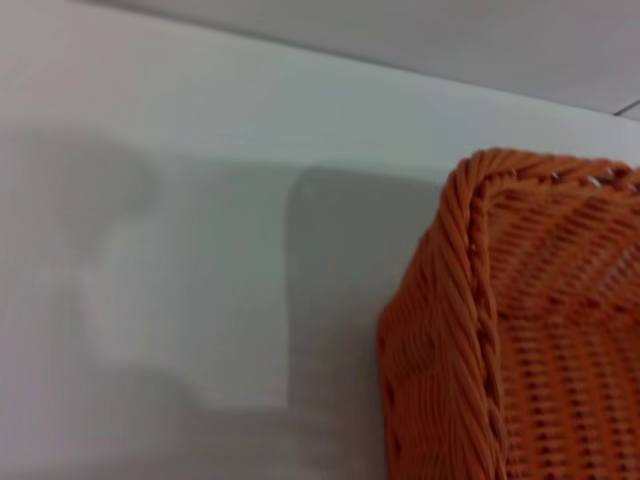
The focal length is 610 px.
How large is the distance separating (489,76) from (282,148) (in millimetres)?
145

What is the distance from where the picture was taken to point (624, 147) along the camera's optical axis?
1.339 ft

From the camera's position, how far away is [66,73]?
0.790 ft

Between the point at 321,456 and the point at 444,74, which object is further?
the point at 444,74

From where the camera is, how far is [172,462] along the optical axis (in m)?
0.211

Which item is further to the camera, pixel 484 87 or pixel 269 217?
pixel 484 87

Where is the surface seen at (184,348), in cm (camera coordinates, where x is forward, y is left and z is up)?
(22.6, 4.8, -3.9)

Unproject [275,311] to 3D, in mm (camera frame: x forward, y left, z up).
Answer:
(248, 15, -28)

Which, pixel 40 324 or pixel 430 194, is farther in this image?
pixel 430 194

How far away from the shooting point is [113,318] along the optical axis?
218mm

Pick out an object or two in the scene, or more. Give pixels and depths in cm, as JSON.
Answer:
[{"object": "basket", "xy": [519, 329], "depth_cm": 30.5}]

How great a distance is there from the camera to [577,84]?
1.214 ft

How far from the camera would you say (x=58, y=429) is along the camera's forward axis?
198 millimetres

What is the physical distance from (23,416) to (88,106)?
118 millimetres

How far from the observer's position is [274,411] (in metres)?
0.234

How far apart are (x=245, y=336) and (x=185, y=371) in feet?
0.090

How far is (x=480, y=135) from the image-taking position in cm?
34.5

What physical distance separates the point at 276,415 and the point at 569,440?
5.92 inches
